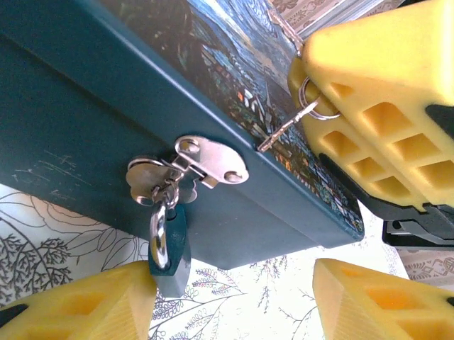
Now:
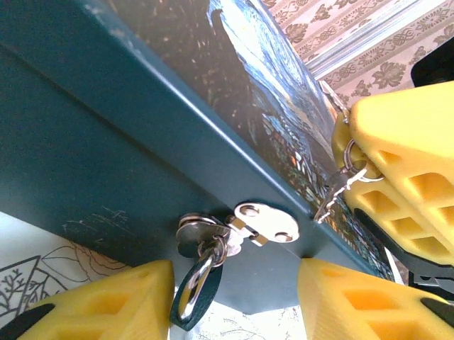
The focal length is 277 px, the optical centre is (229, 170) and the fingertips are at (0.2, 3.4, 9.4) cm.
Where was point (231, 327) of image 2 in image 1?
[205, 279]
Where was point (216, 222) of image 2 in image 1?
[163, 164]
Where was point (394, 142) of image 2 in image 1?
[345, 72]
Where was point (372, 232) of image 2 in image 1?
[340, 180]
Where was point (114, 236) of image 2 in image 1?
[69, 186]
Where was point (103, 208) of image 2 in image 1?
[49, 154]
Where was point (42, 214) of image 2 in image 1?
out of view
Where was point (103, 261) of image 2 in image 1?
[62, 209]
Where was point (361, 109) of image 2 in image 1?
[316, 41]
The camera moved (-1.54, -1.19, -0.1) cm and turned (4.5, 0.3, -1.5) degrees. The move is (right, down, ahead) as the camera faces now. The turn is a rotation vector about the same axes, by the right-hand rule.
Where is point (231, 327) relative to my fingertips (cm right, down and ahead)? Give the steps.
Match in image 1: (205, 279)
Lens distortion: small
Corrected for the turn = (205, 279) rotated by (-4.5, -0.3, 1.5) degrees = (199, 304)
Disparity in x = 199 - 231 = -32 px
Pixels from centre = 199 - 229 = -30 px
Depth = (focal length · move right - pixels from centre · move ahead) / disparity = (277 · (-1.54) - (-30) · (-0.1)) / (-32) = (-426.58 - 3) / (-32) = -429.58 / (-32) = 13.4 cm
Right of the camera = (x - centre x) · depth / focal length = (231 - 229) · 13.4 / 277 = 0.1 cm
Down from the camera = (y - centre y) · depth / focal length = (327 - 170) · 13.4 / 277 = 7.6 cm
From the fingertips = (right, down, depth) - fingertips = (0.1, 7.6, 13.4) - (0.2, 3.4, 9.4) = (-0.1, 4.2, 4.0) cm
Between the fingers? no
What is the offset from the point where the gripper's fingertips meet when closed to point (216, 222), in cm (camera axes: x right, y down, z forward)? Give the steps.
Match in image 1: (163, 164)
Lens distortion: small
Corrected for the turn = (163, 164) rotated by (-4.5, -0.3, 1.5) degrees = (161, 184)
Disparity in x = 161 - 216 = -55 px
Pixels from centre = 161 - 229 = -68 px
Depth = (focal length · move right - pixels from centre · move ahead) / disparity = (277 · (-1.54) - (-68) · (-0.1)) / (-55) = (-426.58 - 6.8) / (-55) = -433.38 / (-55) = 7.9 cm
Right of the camera = (x - centre x) · depth / focal length = (216 - 229) · 7.9 / 277 = -0.4 cm
Down from the camera = (y - centre y) · depth / focal length = (222 - 170) · 7.9 / 277 = 1.5 cm
From the fingertips = (right, down, depth) - fingertips = (-0.4, 1.5, 7.9) - (0.2, 3.4, 9.4) = (-0.6, -1.9, -1.5) cm
Between the fingers? no
